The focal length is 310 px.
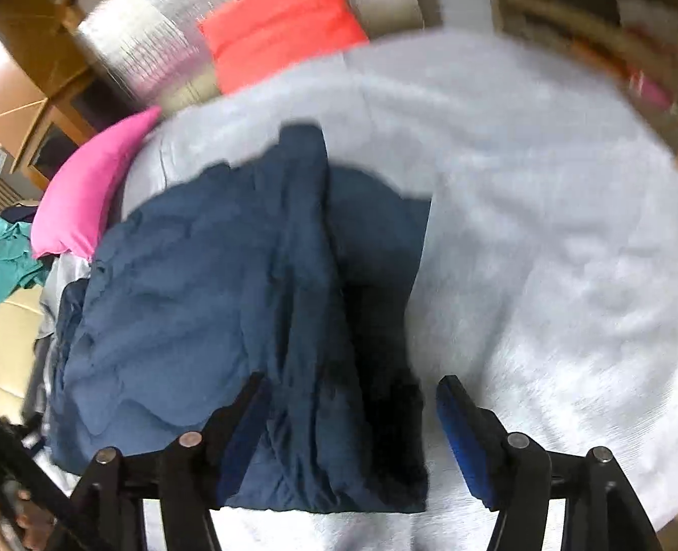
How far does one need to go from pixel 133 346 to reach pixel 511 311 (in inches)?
11.30

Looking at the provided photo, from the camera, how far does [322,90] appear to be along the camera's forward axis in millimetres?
435

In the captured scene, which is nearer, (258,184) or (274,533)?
(274,533)

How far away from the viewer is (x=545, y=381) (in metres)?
0.14

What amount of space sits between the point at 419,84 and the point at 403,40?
9.35 inches

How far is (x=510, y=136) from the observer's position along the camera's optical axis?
24.0 centimetres

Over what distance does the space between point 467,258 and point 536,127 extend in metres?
0.17

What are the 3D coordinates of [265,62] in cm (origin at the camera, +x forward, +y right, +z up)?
(63.3, -18.7, 53.5)

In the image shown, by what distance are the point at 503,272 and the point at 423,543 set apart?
0.570 feet

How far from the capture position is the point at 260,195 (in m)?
0.24

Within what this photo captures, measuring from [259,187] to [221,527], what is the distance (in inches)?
11.38

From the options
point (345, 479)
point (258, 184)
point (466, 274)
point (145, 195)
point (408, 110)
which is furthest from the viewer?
point (145, 195)

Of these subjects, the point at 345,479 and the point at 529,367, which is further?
the point at 529,367

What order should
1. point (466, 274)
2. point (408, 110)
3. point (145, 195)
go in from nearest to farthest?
point (466, 274)
point (408, 110)
point (145, 195)

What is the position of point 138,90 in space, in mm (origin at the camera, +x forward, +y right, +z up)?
(803, -720, 675)

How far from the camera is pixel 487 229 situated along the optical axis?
202 millimetres

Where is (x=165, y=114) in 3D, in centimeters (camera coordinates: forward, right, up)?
(91.7, -64.7, 60.6)

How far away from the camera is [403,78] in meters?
0.36

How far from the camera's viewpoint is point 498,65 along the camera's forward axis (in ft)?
1.02

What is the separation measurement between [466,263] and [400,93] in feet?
0.87

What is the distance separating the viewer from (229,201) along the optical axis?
0.25 meters

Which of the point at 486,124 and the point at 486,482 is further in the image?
the point at 486,124

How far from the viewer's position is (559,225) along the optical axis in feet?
0.58
